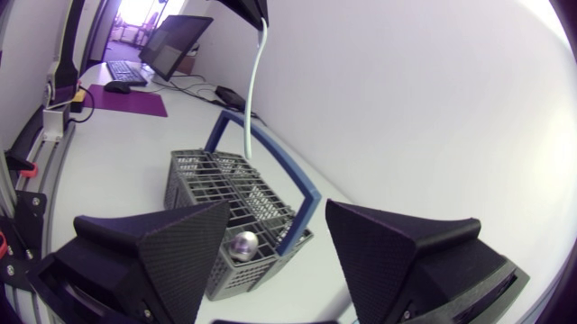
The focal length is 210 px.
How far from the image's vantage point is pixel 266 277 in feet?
0.848

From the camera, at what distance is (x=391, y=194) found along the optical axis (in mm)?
656

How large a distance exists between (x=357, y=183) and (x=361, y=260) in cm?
74.2

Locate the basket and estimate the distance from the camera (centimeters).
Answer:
[225,188], 28.7 centimeters

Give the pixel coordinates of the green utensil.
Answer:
(249, 114)

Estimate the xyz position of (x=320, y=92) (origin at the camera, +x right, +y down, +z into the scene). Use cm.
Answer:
(18.2, -27.0, 88.9)

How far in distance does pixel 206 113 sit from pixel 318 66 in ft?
1.849

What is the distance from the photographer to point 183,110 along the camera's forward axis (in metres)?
0.776

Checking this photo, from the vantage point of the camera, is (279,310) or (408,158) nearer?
(279,310)

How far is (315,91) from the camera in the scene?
0.911m

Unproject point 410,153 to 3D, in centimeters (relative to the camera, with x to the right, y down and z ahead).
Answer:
(45.7, 0.6, 61.6)

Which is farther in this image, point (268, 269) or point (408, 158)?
point (408, 158)

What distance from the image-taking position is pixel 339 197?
73.4 centimetres

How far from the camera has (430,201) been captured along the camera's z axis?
0.551 m

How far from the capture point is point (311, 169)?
0.867 meters

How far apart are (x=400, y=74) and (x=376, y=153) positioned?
32.2 centimetres

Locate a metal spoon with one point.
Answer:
(241, 243)

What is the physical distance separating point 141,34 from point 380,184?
542.1 cm

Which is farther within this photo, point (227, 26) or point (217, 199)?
point (227, 26)

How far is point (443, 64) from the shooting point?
20.20 inches
